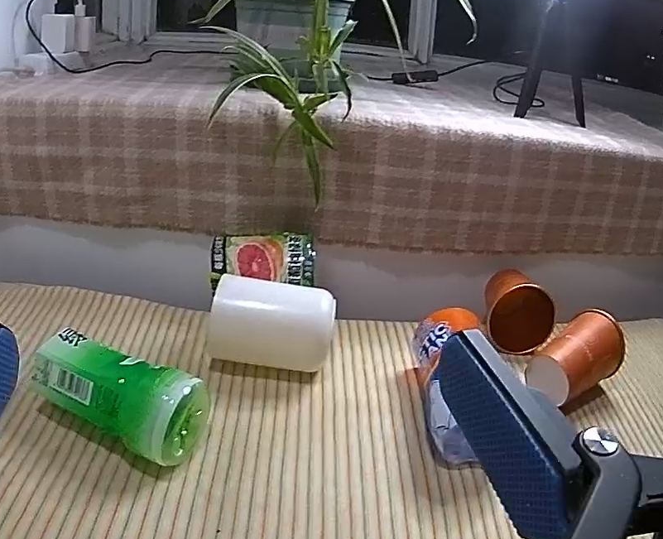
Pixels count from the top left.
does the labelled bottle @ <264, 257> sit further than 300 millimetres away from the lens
yes
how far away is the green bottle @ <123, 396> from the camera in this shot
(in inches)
11.7 inches
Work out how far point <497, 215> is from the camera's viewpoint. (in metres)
0.523 metres
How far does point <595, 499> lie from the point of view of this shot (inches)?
2.6 inches
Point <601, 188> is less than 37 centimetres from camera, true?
no
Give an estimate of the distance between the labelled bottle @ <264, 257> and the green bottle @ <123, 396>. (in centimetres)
19.9 centimetres
